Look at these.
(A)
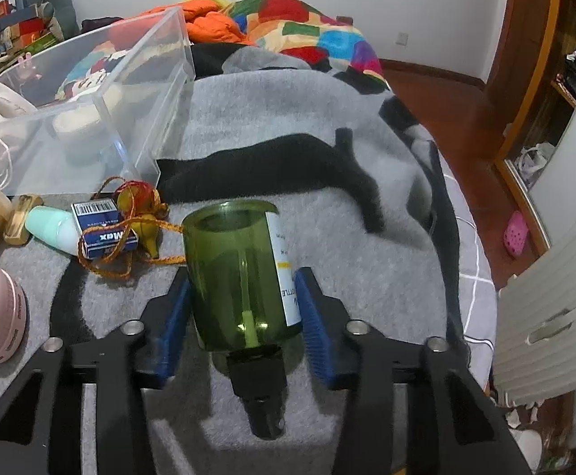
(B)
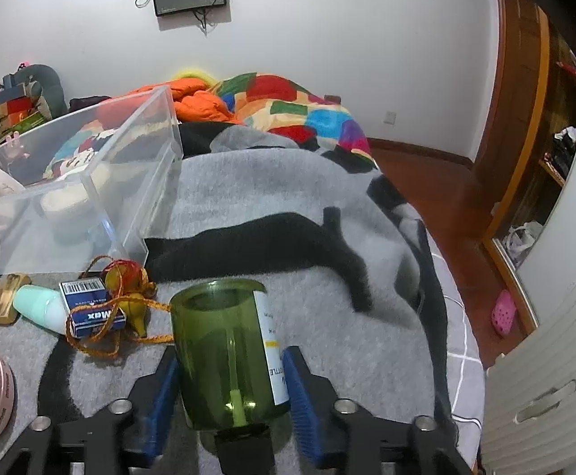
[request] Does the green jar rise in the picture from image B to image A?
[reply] Yes.
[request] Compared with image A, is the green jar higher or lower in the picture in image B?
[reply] Lower.
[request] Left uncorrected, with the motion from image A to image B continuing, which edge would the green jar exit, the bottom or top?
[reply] Bottom.
